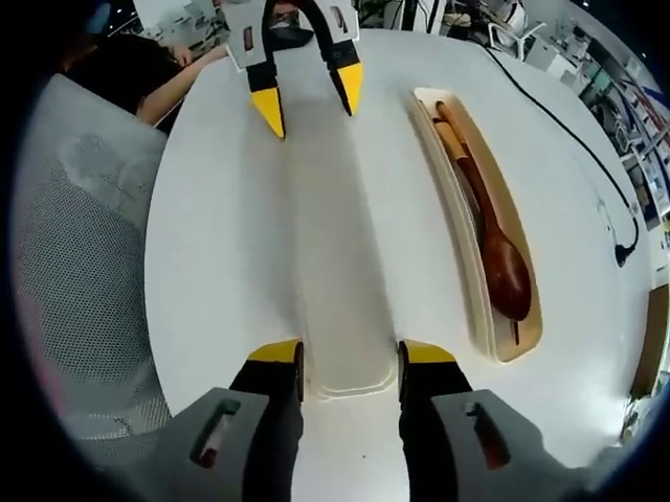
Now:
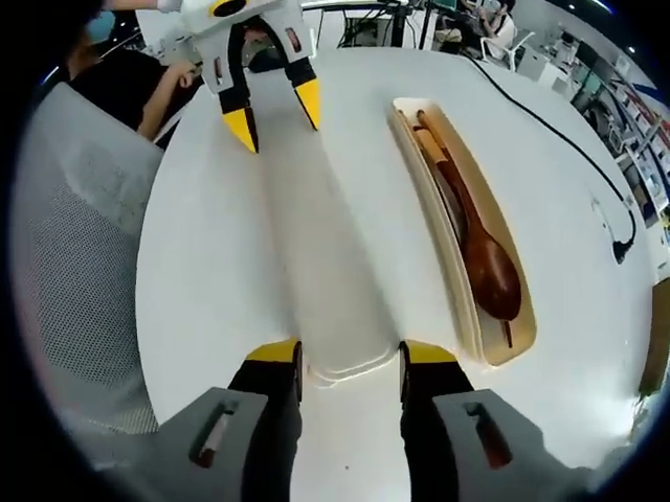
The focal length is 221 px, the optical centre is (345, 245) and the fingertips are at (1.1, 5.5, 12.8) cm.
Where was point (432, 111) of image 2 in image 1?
[452, 103]
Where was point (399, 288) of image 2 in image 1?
[415, 287]
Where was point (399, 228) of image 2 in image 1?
[419, 223]
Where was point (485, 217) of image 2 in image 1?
[501, 217]
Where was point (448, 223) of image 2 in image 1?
[468, 219]
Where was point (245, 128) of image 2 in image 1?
[276, 109]
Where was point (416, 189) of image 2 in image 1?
[436, 185]
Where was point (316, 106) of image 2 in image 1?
[356, 91]
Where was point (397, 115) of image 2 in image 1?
[418, 106]
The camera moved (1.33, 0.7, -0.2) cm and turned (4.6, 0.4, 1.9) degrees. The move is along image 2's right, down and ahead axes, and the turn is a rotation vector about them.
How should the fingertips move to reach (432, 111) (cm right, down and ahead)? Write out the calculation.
Same point in image 1: (452, 103)
Lens distortion: too large to triangulate
Depth ≈ 18.6 cm
Right of the camera ≈ 9.0 cm
Down from the camera ≈ -14.0 cm
Offset = (right, down, depth) - fingertips = (9.0, -14.0, 18.6) - (1.1, 5.5, 12.8) = (7.9, -19.5, 5.8) cm
Is that point where the fingertips would close? no
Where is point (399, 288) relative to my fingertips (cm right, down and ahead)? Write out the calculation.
Same point in image 1: (415, 287)
Lens distortion: too large to triangulate
Depth ≈ 14.1 cm
Right of the camera = (x - centre x) * depth / focal length = (399 - 345) * 14.1 / 221 = 3.4 cm
Down from the camera = (y - centre y) * depth / focal length = (288 - 245) * 14.1 / 221 = 2.7 cm
Offset = (right, down, depth) - fingertips = (3.4, 2.7, 14.1) - (1.1, 5.5, 12.8) = (2.3, -2.8, 1.3) cm
Is that point where the fingertips would close? no
